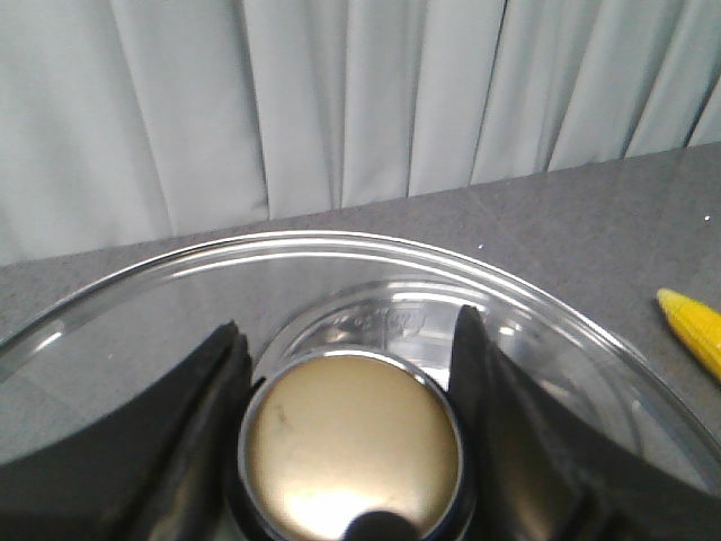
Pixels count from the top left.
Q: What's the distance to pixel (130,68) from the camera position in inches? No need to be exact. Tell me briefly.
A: It's roughly 21 inches from the lens.
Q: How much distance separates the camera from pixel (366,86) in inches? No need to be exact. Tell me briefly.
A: Roughly 25 inches from the viewpoint.
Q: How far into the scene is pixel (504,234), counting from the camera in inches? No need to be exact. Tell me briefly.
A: That's 27 inches.
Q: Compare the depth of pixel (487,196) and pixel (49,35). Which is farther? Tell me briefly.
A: Pixel (487,196), by depth.
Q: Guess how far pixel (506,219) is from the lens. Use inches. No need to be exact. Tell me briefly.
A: 28 inches from the camera.
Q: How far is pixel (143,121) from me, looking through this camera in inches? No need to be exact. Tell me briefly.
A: About 22 inches.
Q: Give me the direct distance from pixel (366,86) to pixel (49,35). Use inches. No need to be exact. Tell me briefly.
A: approx 12 inches
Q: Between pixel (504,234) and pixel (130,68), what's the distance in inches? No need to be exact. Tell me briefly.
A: My estimate is 18 inches.
